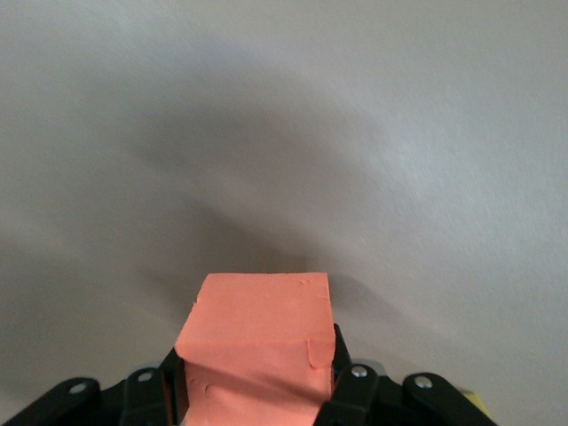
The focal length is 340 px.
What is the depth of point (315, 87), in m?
0.178
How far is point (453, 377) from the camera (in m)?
0.205
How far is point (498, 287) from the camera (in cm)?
19.1
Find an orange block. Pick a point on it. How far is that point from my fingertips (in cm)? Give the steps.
Where the fingertips would meet: at (263, 339), depth ≈ 16.4 cm
Orange block: at (255, 343), depth ≈ 12.4 cm
Ahead = object depth − fingertip depth = 12.4 − 16.4 = -4.0 cm
Right of the fingertips ≈ 0.0 cm
Down from the fingertips ≈ -1.3 cm
Total distance = √(ahead² + right² + down²) = √((-4.0)² + 0.0² + (-1.3)²) = 4.2 cm
